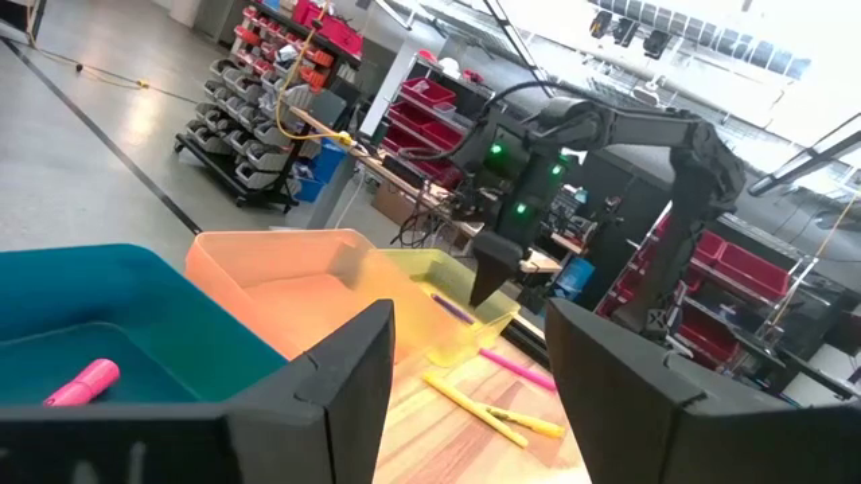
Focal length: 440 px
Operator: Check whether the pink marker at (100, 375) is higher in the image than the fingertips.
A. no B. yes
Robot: A
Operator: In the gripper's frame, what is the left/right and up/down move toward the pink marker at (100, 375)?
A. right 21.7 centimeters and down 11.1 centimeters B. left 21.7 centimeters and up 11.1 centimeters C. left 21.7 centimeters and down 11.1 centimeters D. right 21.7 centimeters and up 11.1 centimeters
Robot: C
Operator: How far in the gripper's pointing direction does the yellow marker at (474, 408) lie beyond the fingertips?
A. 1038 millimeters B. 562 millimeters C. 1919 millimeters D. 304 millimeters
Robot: D
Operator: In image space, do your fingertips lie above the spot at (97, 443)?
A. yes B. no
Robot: A
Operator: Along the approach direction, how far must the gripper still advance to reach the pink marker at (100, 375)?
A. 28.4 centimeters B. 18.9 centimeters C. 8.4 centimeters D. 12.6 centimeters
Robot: D
